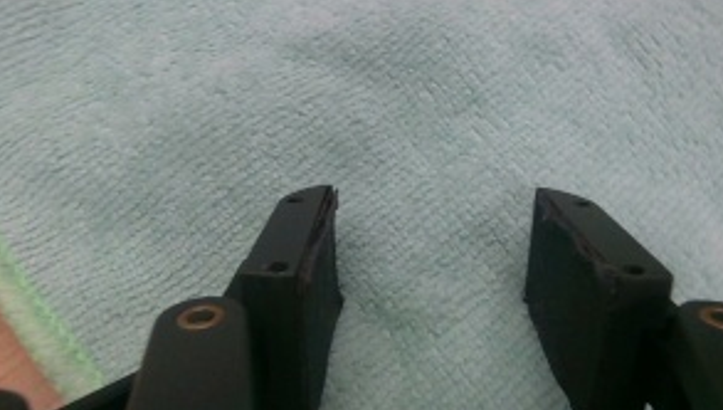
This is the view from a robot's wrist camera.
Tell me how far into the scene the surface at (423,92) sits, measured from the camera. (Unit: millimetres) Answer in JSON. -> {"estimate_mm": 128}
Camera distance of the surface at (674,329)? (Unit: millimetres) Answer in JSON. -> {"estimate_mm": 65}
Kindly provide the distance between the surface at (721,300) and the surface at (408,282). (Unit: millimetres) Answer in JSON. -> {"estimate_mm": 65}
How far is the surface at (721,300) from me, looking through this camera? (Unit: millimetres) Answer in JSON. -> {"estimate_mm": 105}
